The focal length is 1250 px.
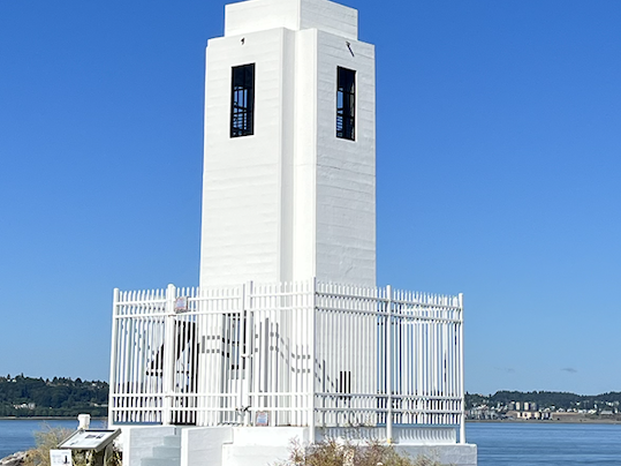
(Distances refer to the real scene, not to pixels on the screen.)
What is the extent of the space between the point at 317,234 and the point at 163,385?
378cm

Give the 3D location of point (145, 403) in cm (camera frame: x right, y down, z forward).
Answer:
(-287, 296, 2187)

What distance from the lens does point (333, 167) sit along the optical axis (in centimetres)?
2275

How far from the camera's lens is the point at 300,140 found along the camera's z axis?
74.4 ft

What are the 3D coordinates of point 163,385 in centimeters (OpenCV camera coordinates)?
(-255, 264, 2166)

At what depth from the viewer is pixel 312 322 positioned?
65.4 ft

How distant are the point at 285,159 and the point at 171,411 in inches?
193

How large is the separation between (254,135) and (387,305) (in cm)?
418

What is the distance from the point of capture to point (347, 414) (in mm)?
20402

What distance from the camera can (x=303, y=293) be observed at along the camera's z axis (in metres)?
20.3

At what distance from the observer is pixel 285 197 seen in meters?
22.5

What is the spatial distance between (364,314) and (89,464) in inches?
203

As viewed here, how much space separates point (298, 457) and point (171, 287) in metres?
5.64

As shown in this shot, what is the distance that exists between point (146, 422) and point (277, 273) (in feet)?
11.3

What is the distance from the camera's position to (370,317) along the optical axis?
21.0 metres

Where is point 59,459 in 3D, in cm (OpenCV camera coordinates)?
(-406, 366, 2028)

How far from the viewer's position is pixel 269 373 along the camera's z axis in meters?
20.9

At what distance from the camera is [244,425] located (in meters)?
20.7
